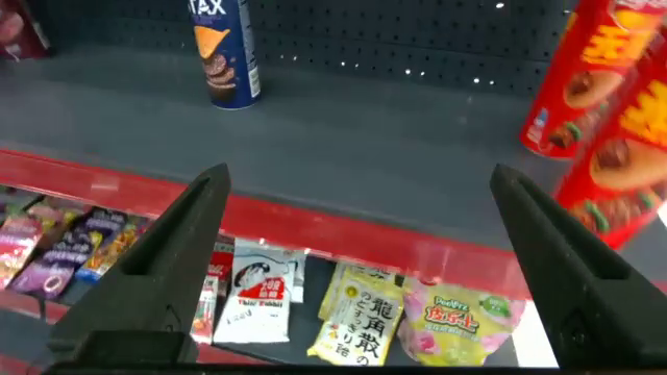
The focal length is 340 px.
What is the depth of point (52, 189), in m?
0.358
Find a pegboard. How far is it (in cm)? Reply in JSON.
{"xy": [475, 45], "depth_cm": 47.8}
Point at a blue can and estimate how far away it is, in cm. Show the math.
Pixel: (221, 17)
Edge pixels: (200, 56), (254, 48)
Span in pixels = sqrt((254 - 200)^2 + (56 - 48)^2) = 55 px
Physical span: about 6.2 cm
Depth = focal length * physical span / span in pixels = 340 * 6.2 / 55 = 38.3 cm
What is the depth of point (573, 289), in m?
0.080
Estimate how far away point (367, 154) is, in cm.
37.6
